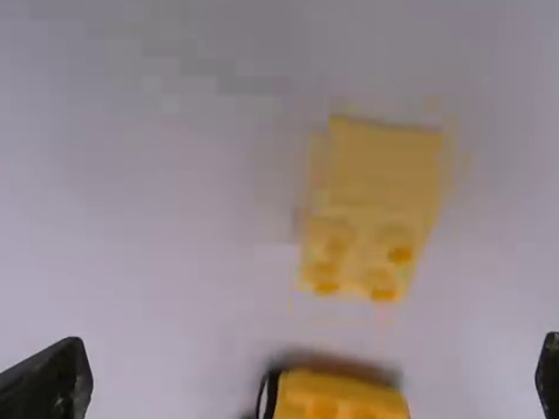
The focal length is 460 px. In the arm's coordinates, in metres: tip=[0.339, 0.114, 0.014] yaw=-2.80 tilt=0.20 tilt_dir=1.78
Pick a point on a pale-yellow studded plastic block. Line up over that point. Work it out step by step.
Pale-yellow studded plastic block: at (372, 206)
Going straight down, the gripper lands at: (318, 245)
Gap right in the picture ≈ 0.013 m
Gap up in the picture ≈ 0.010 m
Picture right, in the arm's axes = (cos(yaw), sin(yaw)) = (cos(-2.80), sin(-2.80)) = (-0.942, -0.335)
Picture up, in the arm's axes = (-sin(yaw), cos(yaw)) = (0.335, -0.942)
Move = gap right × picture right + gap up × picture up = 0.013 × (-0.942, -0.335) + 0.010 × (0.335, -0.942) = (-0.009, -0.014) m
Target = tip + move = (0.339, 0.114) + (-0.009, -0.014) = (0.330, 0.100) m
Length of the move = √((-0.009)² + (-0.014)²) = 0.017 m
Already lined up (within 0.02 m)? 0.017 < 0.02, so yes
